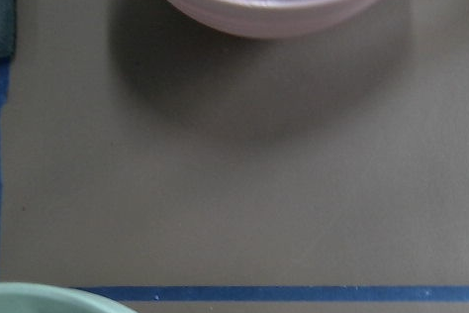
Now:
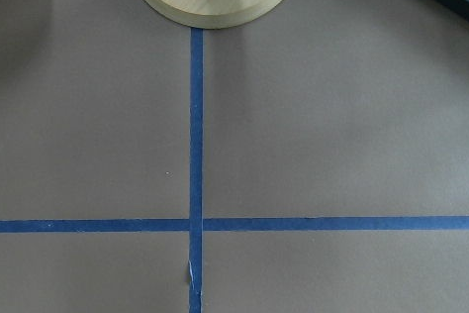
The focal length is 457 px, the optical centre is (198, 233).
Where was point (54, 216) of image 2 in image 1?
[433, 281]
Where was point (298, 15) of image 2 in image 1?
out of view
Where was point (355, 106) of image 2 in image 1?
out of view
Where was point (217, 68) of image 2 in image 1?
out of view
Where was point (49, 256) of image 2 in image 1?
out of view
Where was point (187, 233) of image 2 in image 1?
out of view
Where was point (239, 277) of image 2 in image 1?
out of view
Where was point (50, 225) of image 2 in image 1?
[428, 293]
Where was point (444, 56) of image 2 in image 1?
out of view
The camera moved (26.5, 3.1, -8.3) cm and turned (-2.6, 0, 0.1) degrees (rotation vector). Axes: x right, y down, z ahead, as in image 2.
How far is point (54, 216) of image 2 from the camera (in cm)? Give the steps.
Same point in image 1: (433, 281)
Lens distortion: small
With the camera's turn undone = (433, 281) rotated by (2.6, 0, -0.1) degrees = (432, 260)
Shift in x = 432 - 54 = 378 px
Pixels from centre = 432 - 198 = 234 px
Depth = (focal length * move right - pixels from centre * move ahead) / shift = (457 * 26.5 - 234 * (-8.3)) / 378 = (12110.5 - (-1942.2)) / 378 = 14052.7 / 378 = 37.2 cm
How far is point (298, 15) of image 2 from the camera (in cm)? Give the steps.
Same point in image 1: out of view, so can't triangulate
Estimated depth ≈ 36.5 cm
